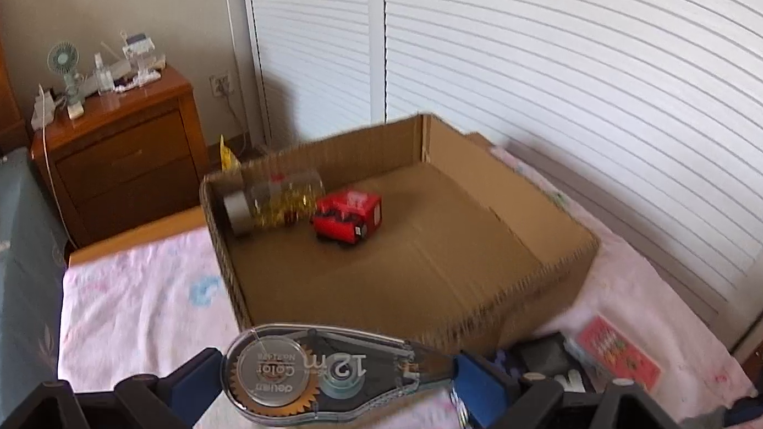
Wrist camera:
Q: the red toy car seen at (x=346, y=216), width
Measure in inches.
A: 2.4 in.
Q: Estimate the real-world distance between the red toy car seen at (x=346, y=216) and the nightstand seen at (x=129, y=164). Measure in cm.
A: 90.6 cm.
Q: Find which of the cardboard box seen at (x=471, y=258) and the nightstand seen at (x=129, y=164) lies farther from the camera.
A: The nightstand.
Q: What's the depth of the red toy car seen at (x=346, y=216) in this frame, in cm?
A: 35.2 cm.
